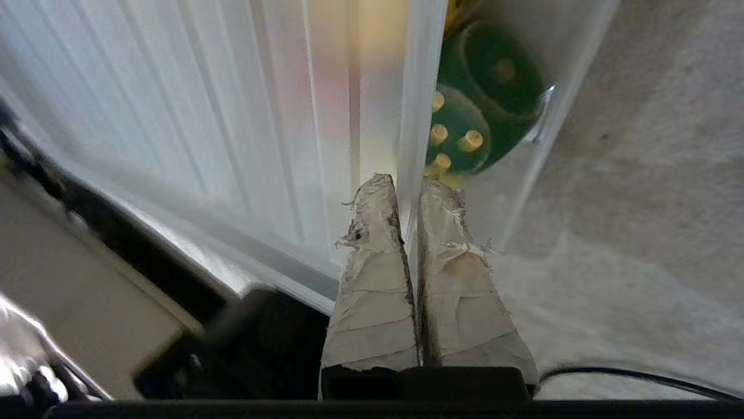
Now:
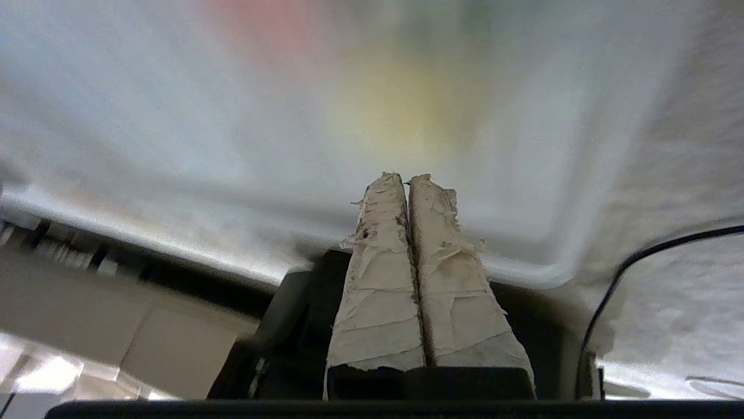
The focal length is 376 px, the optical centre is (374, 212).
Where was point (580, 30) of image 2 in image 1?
[522, 191]
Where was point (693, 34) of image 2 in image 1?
[590, 220]
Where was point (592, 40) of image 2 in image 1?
[529, 200]
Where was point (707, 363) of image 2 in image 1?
out of view
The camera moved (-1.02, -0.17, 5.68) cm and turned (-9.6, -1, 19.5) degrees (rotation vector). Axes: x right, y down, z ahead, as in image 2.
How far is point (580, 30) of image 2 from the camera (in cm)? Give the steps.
Same point in image 1: (522, 191)
Lens distortion: small
Without the rotation = (522, 191) rotated by (9.6, 1, -19.5) degrees = (508, 75)
Disparity in x = 508 - 580 = -72 px
Pixels from centre = 508 - 374 = 134 px
Depth = (focal length * move right - pixels from centre * move ahead) / disparity = (376 * (-1.02) - 134 * 5.68) / (-72) = (-383.52 - 761.12) / (-72) = -1144.64 / (-72) = 15.9 cm
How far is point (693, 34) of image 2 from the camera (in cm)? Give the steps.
Same point in image 1: (590, 220)
Lens distortion: small
Without the rotation = (590, 220) rotated by (9.6, 1, -19.5) degrees = (584, 81)
Disparity in x = 584 - 693 = -109 px
Pixels from centre = 584 - 374 = 210 px
Depth = (focal length * move right - pixels from centre * move ahead) / disparity = (376 * (-1.02) - 210 * 5.68) / (-109) = (-383.52 - 1192.8) / (-109) = -1576.32 / (-109) = 14.5 cm
